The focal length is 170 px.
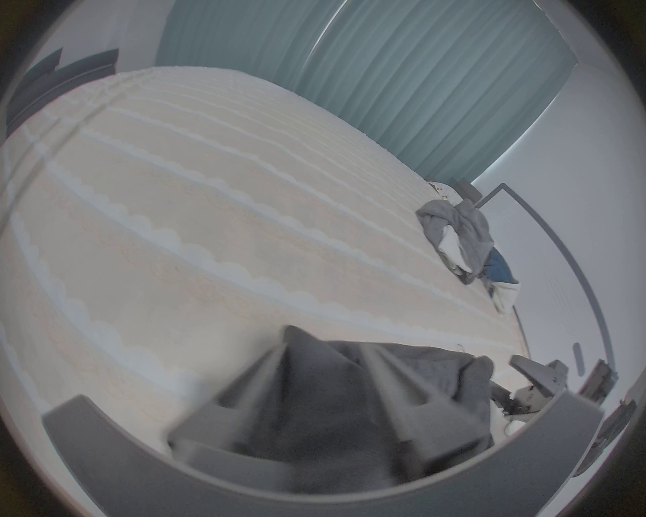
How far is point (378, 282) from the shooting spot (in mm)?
186

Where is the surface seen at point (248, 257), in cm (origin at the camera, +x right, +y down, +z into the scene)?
(-5.6, -0.1, 12.8)

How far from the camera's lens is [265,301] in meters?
0.12

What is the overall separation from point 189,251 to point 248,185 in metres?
0.10

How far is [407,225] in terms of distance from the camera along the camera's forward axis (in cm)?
33.3

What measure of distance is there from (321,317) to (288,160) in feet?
0.74

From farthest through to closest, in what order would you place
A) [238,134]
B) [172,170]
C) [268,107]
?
[268,107] > [238,134] > [172,170]

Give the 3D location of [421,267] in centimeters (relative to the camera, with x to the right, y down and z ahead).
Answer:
(16.1, 1.5, 26.1)

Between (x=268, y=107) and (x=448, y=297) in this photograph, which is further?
(x=268, y=107)

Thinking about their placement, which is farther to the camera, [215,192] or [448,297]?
[448,297]

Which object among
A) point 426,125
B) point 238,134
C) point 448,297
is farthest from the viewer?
point 426,125

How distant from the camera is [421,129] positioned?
1047 mm

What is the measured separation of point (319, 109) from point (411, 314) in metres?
1.00

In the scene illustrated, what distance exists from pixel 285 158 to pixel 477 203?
1.58 m

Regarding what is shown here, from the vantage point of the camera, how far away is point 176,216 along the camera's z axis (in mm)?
112

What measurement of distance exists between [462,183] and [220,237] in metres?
1.86

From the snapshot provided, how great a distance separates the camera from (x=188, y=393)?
0.06 m

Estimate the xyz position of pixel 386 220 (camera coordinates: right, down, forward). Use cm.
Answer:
(11.3, -6.6, 28.9)

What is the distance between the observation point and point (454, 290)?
0.29 metres

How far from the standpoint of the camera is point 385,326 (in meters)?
0.16

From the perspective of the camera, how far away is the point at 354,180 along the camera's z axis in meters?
0.32

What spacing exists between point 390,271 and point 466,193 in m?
1.59

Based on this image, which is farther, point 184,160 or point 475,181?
point 475,181
